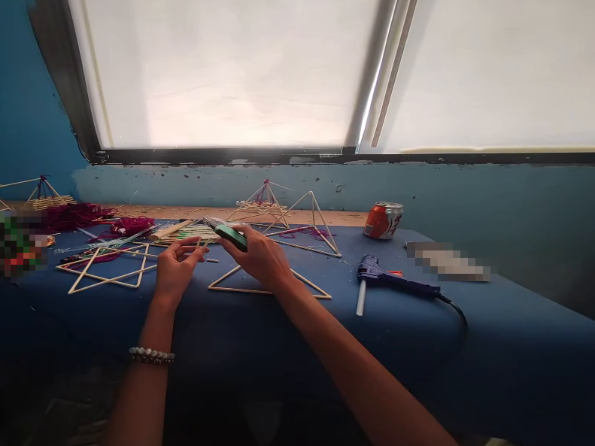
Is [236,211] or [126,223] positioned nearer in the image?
[126,223]

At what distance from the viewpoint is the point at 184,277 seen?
0.327 meters

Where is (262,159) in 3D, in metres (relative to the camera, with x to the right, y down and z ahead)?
(-0.124, -0.304, 0.867)

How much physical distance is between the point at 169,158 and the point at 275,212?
1.647 feet

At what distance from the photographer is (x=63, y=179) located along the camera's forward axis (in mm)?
754

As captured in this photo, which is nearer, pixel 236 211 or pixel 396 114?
pixel 236 211

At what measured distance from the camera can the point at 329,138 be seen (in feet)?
2.868

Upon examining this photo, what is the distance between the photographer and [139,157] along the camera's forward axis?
76.9 centimetres

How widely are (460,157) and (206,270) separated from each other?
97.3 cm

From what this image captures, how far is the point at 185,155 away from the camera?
2.609 ft

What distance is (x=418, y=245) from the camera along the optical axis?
69.6 centimetres

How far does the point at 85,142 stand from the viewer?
2.248ft

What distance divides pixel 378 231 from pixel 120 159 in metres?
0.915

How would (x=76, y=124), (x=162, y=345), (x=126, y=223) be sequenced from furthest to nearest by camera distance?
(x=76, y=124) > (x=126, y=223) > (x=162, y=345)

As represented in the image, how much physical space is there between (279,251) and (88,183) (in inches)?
37.46

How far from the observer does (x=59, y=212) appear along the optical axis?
1.722 feet

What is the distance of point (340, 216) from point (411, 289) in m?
0.459

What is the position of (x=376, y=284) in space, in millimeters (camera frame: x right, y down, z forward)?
(117, 131, 465)

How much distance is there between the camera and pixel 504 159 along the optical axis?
1.047 metres

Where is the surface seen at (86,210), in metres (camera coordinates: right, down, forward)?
(-0.636, -0.047, 0.575)

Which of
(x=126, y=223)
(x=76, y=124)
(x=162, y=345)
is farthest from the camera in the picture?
(x=76, y=124)

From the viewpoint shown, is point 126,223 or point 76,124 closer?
point 126,223

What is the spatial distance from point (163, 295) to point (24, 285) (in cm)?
26.7
